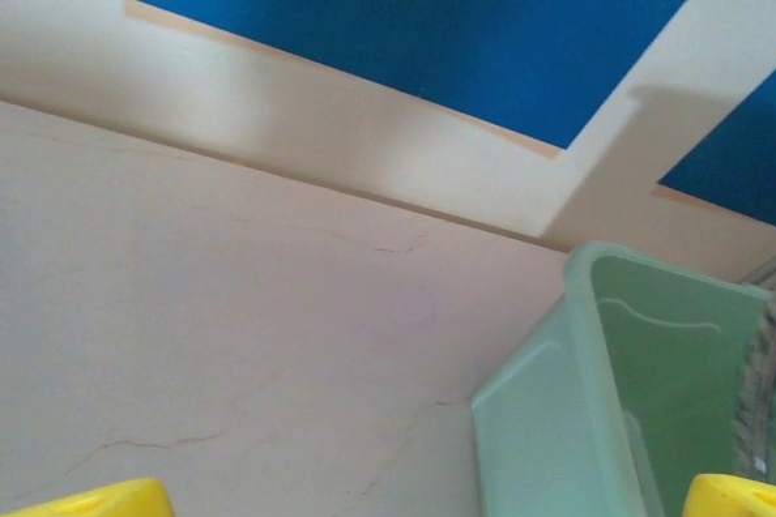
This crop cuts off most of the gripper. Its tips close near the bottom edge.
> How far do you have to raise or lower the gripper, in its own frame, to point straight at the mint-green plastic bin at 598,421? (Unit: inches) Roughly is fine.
down: 4 in
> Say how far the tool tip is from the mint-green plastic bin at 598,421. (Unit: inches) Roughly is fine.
8 in
